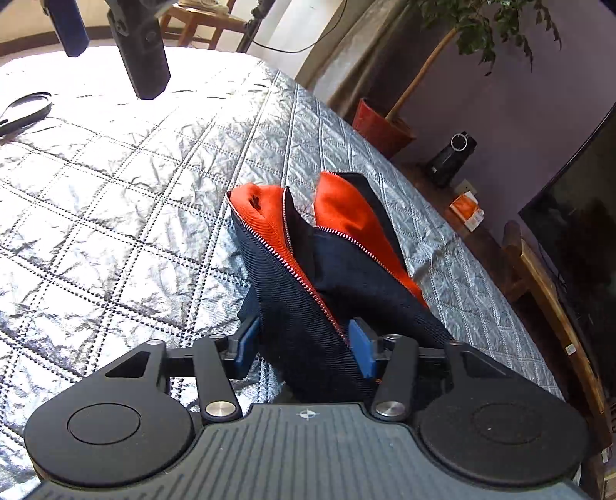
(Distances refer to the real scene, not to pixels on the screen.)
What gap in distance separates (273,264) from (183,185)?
0.136 metres

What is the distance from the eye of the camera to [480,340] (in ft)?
1.026

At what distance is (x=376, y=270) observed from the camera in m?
0.191

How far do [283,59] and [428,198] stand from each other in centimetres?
84.7

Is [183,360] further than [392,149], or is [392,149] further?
[392,149]

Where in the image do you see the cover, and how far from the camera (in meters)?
(116, 200), 0.184 meters

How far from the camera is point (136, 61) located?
71mm

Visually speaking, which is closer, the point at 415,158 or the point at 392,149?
the point at 392,149

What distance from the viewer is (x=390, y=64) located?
3.288 ft

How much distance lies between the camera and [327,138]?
0.435 metres

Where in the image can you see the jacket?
[308,277]

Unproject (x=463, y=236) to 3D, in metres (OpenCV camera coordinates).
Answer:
(0.522, -0.075, 0.865)

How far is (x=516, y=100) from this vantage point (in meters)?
0.834

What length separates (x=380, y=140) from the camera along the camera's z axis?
0.924 meters

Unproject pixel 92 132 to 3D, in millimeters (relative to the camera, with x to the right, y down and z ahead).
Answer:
(-217, -127, 207)

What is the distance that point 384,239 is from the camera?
0.229 meters

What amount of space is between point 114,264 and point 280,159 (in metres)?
0.231

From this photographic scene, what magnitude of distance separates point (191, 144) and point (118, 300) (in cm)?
19.2

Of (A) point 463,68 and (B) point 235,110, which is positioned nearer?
(B) point 235,110
